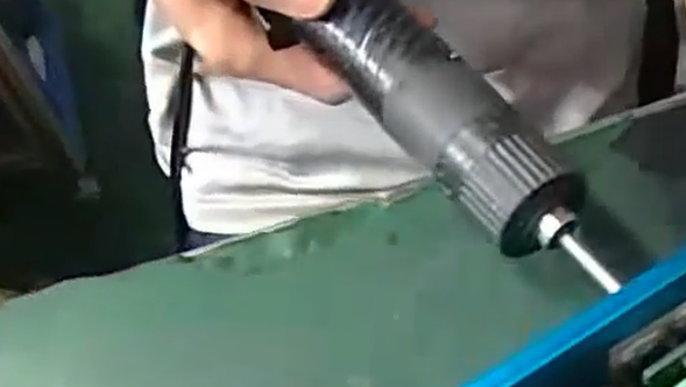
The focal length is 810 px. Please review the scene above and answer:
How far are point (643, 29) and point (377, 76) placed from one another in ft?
0.67

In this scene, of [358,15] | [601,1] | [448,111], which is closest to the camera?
[448,111]

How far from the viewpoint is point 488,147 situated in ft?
0.74

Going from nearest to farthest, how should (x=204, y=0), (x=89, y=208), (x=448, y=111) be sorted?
(x=448, y=111), (x=204, y=0), (x=89, y=208)

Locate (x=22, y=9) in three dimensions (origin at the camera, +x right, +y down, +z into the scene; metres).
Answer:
(-0.508, -0.293, 1.317)

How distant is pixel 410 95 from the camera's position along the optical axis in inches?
9.67

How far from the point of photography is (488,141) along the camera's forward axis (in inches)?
8.95

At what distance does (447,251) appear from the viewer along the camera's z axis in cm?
25.6

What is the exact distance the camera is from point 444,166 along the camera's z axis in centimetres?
23.3

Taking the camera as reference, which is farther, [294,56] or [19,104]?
[19,104]

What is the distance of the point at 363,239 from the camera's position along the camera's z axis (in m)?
0.27

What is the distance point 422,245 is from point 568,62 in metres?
0.20

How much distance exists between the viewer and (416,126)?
24.5 cm

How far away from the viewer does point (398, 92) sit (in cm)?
24.9

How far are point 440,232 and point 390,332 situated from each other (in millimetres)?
37

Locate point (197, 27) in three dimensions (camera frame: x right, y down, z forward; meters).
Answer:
(-0.054, -0.062, 0.306)

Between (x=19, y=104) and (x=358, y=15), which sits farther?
(x=19, y=104)

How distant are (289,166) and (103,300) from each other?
0.19m

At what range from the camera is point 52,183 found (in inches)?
47.42

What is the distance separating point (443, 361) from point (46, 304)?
0.433 feet

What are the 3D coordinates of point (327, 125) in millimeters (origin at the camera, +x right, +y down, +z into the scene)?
(-8, -37, 438)

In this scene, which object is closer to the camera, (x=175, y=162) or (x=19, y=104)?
(x=175, y=162)
